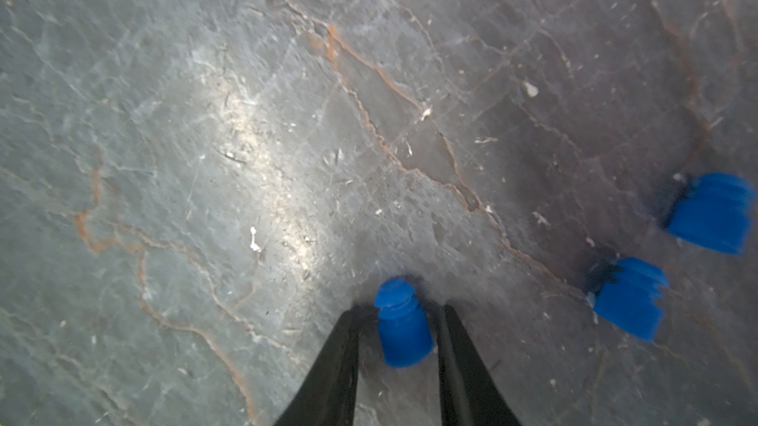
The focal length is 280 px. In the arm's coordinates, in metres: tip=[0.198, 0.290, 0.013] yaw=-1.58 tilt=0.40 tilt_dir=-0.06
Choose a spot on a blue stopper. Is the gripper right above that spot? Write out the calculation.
Blue stopper: pixel (402, 329)
Going straight down, the gripper lands at: (396, 333)
Offset right in the image ≈ 0.002 m
Offset up in the image ≈ 0.004 m
Image right, in the arm's axes = (cos(yaw), sin(yaw)) = (cos(-1.58), sin(-1.58)) = (-0.009, -1.000)
Image up, in the arm's axes = (-sin(yaw), cos(yaw)) = (1.000, -0.009)
Move = offset right · image right + offset up · image up = 0.002 · (-0.009, -1.000) + 0.004 · (1.000, -0.009) = (0.004, -0.002) m
New position = tip + move = (0.198, 0.290) + (0.004, -0.002) = (0.202, 0.288) m
Distance to move = √(0.004² + (-0.002)²) = 0.004 m
Lined up (within 0.02 m)? 0.004 < 0.02, so yes
